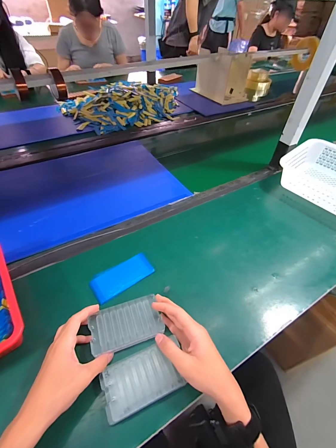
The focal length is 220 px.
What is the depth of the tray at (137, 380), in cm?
33.6
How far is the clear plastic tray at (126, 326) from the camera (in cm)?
38.4
